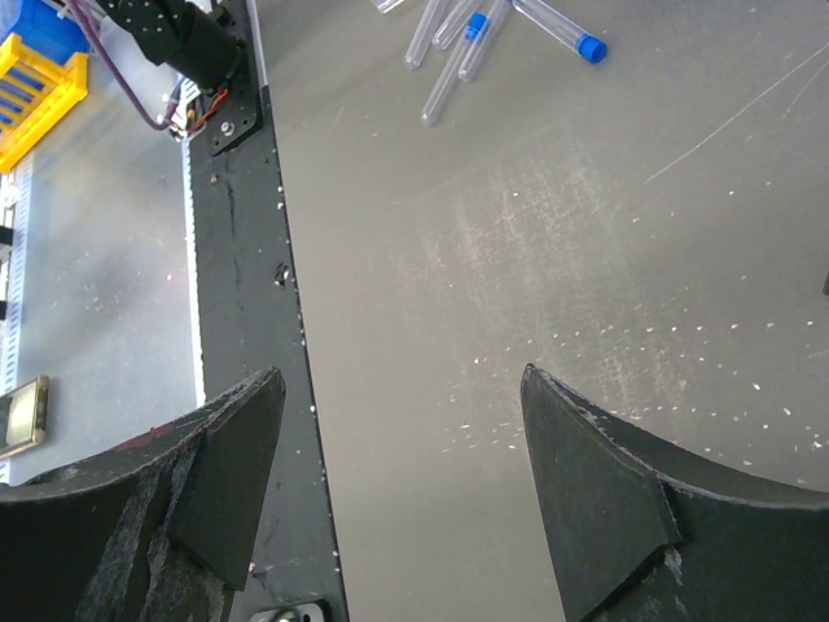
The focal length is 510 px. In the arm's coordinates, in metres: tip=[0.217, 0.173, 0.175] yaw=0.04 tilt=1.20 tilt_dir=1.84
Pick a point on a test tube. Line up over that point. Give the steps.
Test tube: pixel (588, 46)
Spot straight below the gripper: (550, 419)
Offset right in the image ≈ 0.044 m
Offset up in the image ≈ 0.227 m
Image right, in the arm's axes = (cos(yaw), sin(yaw)) = (cos(0.04), sin(0.04)) = (0.999, 0.040)
Image up, in the arm's axes = (-sin(yaw), cos(yaw)) = (-0.040, 0.999)
Move = offset right × image right + offset up × image up = 0.044 × (0.999, 0.040) + 0.227 × (-0.040, 0.999) = (0.035, 0.229) m
Goal = tip + move = (0.217, 0.173) + (0.035, 0.229) = (0.252, 0.402) m
Length of the move = √(0.035² + 0.229²) = 0.232 m
Lined up before the move (within 0.02 m)? 0.232 ≥ 0.02, so no
